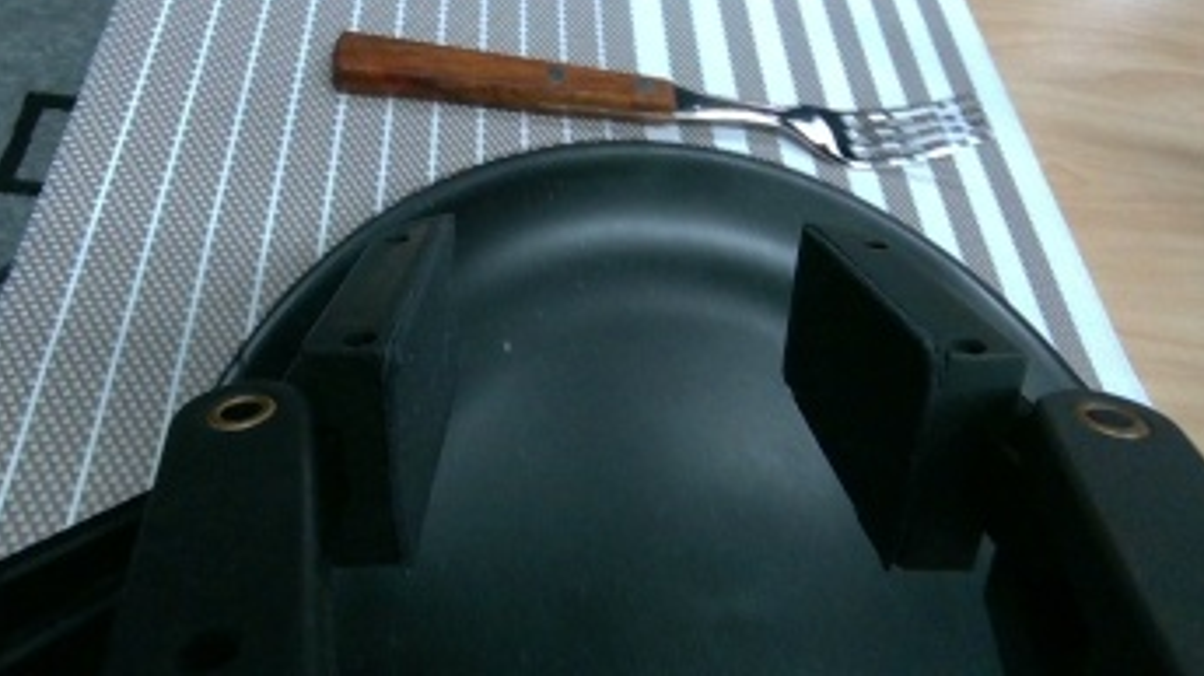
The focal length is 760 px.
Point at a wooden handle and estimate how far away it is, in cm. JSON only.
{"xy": [383, 68], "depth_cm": 20.8}
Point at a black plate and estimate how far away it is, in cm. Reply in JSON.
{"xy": [645, 544], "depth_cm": 16.1}
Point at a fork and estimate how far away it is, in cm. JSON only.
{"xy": [873, 138], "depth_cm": 25.6}
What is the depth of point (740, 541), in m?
0.167
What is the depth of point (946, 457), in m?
0.075
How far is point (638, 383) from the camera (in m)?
0.179
